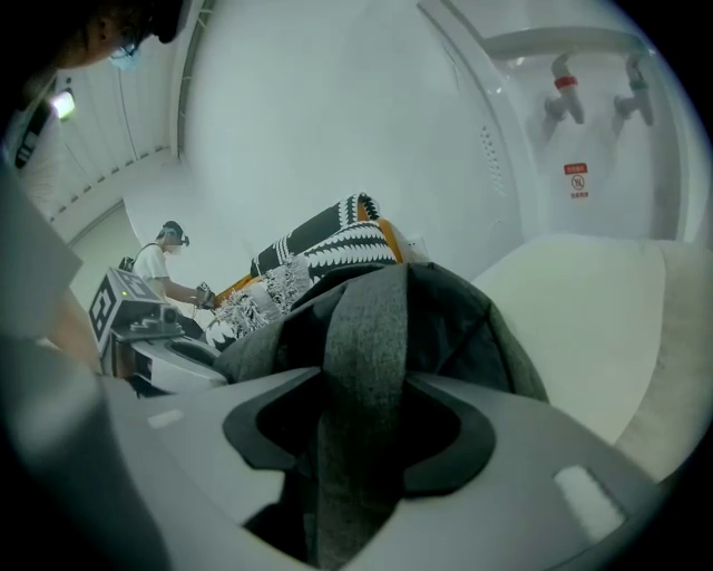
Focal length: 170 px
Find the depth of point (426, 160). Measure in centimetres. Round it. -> Close to 39 cm.
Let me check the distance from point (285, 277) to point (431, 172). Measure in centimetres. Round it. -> Straight line: 48 cm.
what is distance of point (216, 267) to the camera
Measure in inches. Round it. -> Point (216, 267) sits about 75 in away.
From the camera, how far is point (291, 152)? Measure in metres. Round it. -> Somewhere near 0.61 m.
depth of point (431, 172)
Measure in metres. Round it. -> That's 0.41 m.
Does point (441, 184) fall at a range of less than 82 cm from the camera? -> yes
